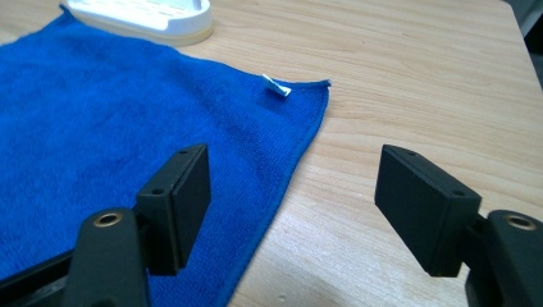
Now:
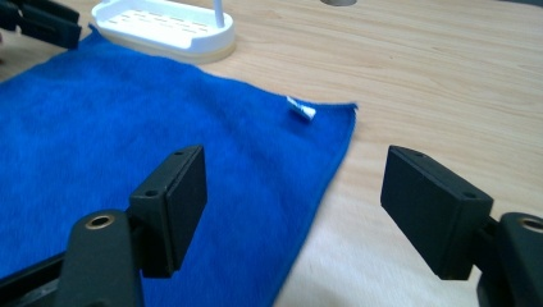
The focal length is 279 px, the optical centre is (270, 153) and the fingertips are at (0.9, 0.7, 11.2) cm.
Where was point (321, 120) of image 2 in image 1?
[296, 98]
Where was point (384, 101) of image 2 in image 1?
[357, 81]
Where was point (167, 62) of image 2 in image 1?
[143, 43]
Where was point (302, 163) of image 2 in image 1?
[278, 136]
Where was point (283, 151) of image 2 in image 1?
[259, 126]
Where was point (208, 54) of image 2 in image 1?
[185, 36]
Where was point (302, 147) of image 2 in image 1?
[278, 123]
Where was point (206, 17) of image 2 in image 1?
[183, 1]
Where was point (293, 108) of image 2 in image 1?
[270, 86]
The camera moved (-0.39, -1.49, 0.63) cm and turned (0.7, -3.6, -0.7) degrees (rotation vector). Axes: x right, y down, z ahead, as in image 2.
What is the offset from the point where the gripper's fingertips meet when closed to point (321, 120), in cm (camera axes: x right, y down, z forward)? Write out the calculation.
Same point in image 1: (296, 98)
Lens distortion: small
Corrected for the turn = (296, 98) rotated by (-0.7, 3.6, 0.7) degrees = (314, 102)
Shift in y = 102 - 120 = -18 px
Pixels from centre = 102 - 153 = -51 px
Depth = (focal length × move down - pixels from centre × move ahead) / shift = (279 × (-1.49) - (-51) × 0.63) / (-18) = (-415.71 - (-32.13)) / (-18) = -383.58 / (-18) = 21.3 cm
Right of the camera = (x - centre x) × depth / focal length = (321 - 270) × 21.3 / 279 = 3.9 cm
Down from the camera = (y - centre y) × depth / focal length = (120 - 153) × 21.3 / 279 = -2.5 cm
Offset = (right, down, depth) - fingertips = (3.9, -2.5, 21.3) - (0.9, 0.7, 11.2) = (3.0, -3.2, 10.1) cm
Between the fingers? no
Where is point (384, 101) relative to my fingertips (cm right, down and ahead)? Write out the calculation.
Same point in image 1: (357, 81)
Lens distortion: small
Corrected for the turn = (357, 81) rotated by (-0.7, 3.6, 0.7) degrees = (377, 84)
Shift in y = 84 - 101 = -17 px
Pixels from centre = 84 - 153 = -69 px
Depth = (focal length × move down - pixels from centre × move ahead) / shift = (279 × (-1.49) - (-69) × 0.63) / (-17) = (-415.71 - (-43.47)) / (-17) = -372.24 / (-17) = 21.9 cm
Right of the camera = (x - centre x) × depth / focal length = (384 - 270) × 21.9 / 279 = 8.9 cm
Down from the camera = (y - centre y) × depth / focal length = (101 - 153) × 21.9 / 279 = -4.1 cm
Offset = (right, down, depth) - fingertips = (8.9, -4.1, 21.9) - (0.9, 0.7, 11.2) = (8.0, -4.8, 10.7) cm
Between the fingers? no
